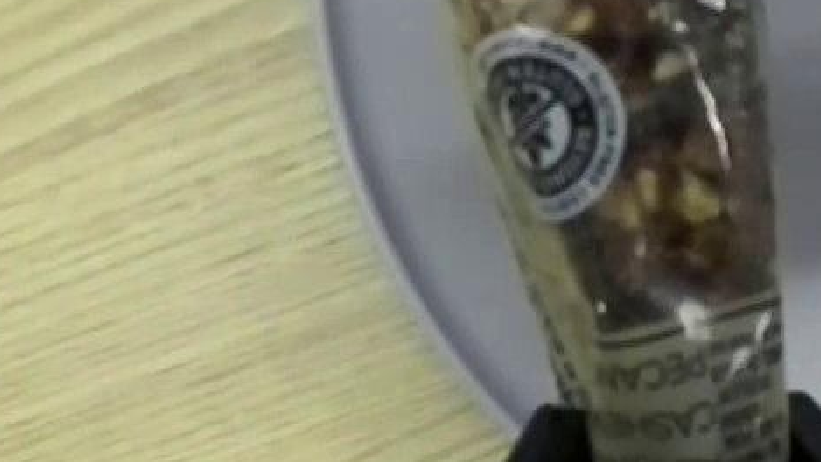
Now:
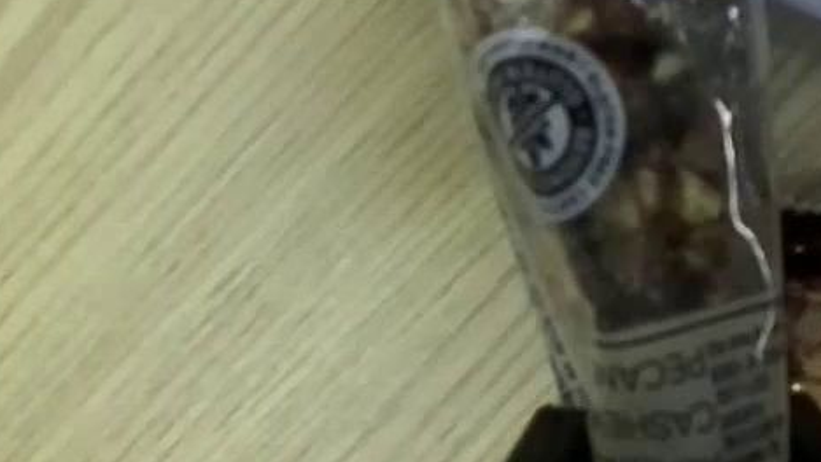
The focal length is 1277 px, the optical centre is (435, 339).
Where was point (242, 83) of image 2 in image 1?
[95, 290]
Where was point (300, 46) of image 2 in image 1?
[152, 284]
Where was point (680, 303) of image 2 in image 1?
moved
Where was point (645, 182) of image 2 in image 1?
moved
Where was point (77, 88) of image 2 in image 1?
out of view
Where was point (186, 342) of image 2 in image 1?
out of view
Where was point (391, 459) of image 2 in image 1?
out of view
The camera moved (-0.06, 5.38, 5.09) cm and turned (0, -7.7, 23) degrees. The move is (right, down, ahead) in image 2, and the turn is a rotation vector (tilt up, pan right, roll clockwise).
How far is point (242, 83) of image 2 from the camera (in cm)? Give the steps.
Same point in image 1: (95, 290)
Lens distortion: small
Corrected for the turn = (95, 290) rotated by (0, 7.7, -23) degrees = (277, 391)
Parallax in y = 391 - 83 = 308 px
Pixels from centre = 391 - 339 = 52 px
Depth = (focal length * move down - pixels from centre * move ahead) / parallax = (1277 * 5.38 - 52 * 5.09) / 308 = (6870.26 - 264.68) / 308 = 6605.58 / 308 = 21.4 cm
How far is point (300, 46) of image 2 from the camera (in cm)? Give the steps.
Same point in image 1: (152, 284)
Lens distortion: small
Corrected for the turn = (152, 284) rotated by (0, 7.7, -23) degrees = (324, 364)
Parallax in y = 364 - 46 = 318 px
Pixels from centre = 364 - 339 = 25 px
Depth = (focal length * move down - pixels from centre * move ahead) / parallax = (1277 * 5.38 - 25 * 5.09) / 318 = (6870.26 - 127.25) / 318 = 6743.01 / 318 = 21.2 cm
